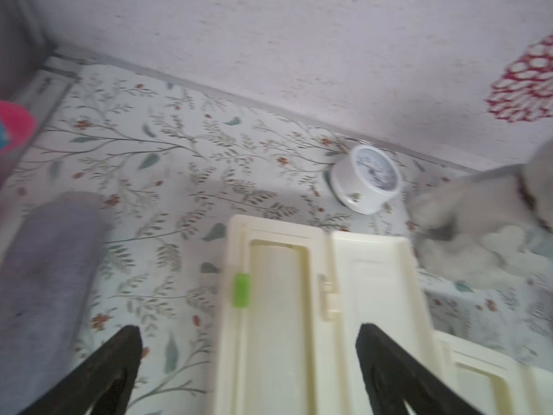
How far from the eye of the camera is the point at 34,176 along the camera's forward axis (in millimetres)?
225

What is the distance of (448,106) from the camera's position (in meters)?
0.394

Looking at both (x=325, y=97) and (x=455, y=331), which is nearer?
(x=455, y=331)

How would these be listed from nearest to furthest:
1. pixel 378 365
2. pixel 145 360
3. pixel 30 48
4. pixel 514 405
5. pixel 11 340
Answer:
pixel 378 365 → pixel 11 340 → pixel 145 360 → pixel 514 405 → pixel 30 48

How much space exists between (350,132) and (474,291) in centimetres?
29.0

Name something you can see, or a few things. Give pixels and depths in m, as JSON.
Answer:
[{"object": "green slider", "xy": [242, 291], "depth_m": 0.163}]

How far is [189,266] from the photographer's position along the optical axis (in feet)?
0.777

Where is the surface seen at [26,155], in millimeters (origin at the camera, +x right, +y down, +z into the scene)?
(-276, -54, 230)

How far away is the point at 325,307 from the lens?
182 mm

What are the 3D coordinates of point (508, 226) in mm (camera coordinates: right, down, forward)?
(255, 19, 281)

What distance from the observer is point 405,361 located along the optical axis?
7.5 cm

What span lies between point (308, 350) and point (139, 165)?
256mm

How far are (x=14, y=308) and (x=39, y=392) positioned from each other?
0.058 metres

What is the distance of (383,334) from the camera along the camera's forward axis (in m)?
0.088

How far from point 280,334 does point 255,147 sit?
9.52 inches

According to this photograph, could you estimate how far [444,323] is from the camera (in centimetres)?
31.8

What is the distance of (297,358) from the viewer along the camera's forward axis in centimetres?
17.0
